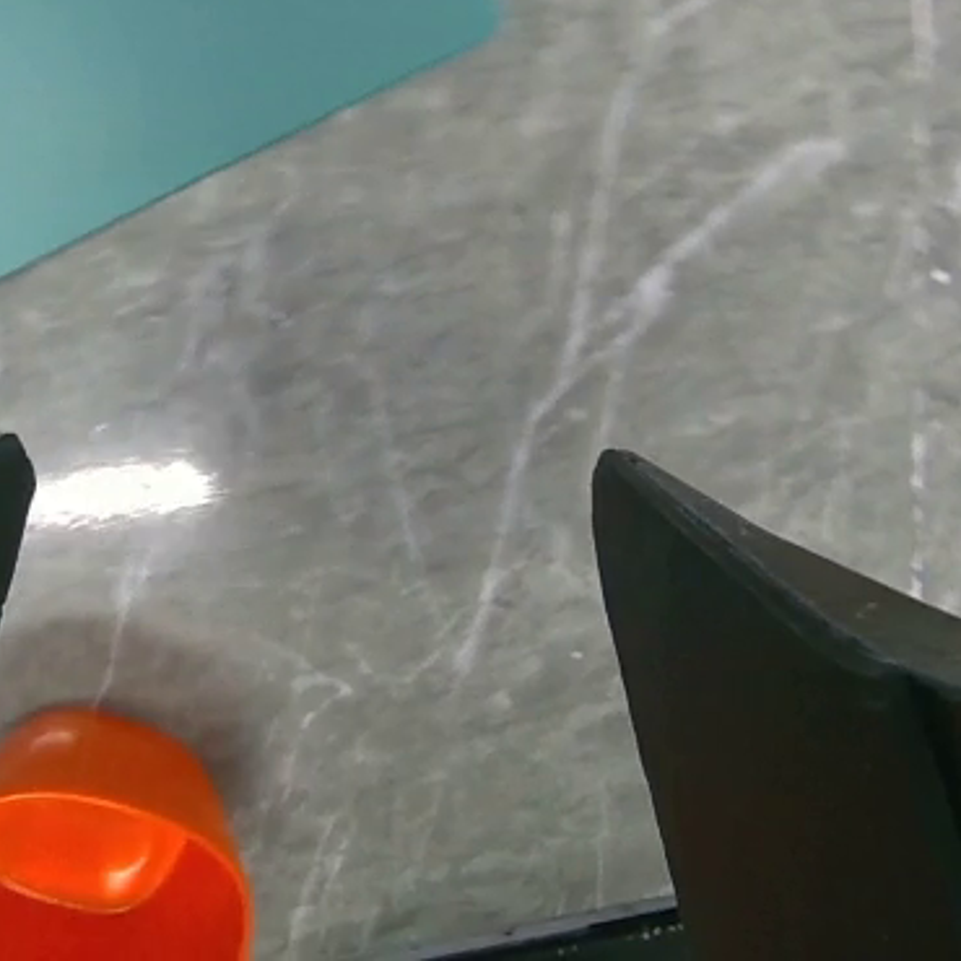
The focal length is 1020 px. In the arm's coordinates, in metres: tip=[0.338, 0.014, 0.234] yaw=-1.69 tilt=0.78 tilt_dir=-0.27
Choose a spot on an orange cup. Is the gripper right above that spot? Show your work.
Orange cup: at (84, 845)
Going straight down, the gripper lands at: (241, 324)
Offset right in the image ≈ -0.060 m
Offset up in the image ≈ -0.202 m
Image right, in the arm's axes = (cos(yaw), sin(yaw)) = (cos(-1.69), sin(-1.69)) = (-0.119, -0.993)
Image up, in the arm's axes = (-sin(yaw), cos(yaw)) = (0.993, -0.119)
Move = offset right · image right + offset up · image up = -0.060 · (-0.119, -0.993) + (-0.202) · (0.993, -0.119) = (-0.193, 0.084) m
New position = tip + move = (0.338, 0.014) + (-0.193, 0.084) = (0.145, 0.098) m
Distance to move = √((-0.193)² + 0.084²) = 0.210 m
Lined up (within 0.02 m)? 0.210 ≥ 0.02, so no
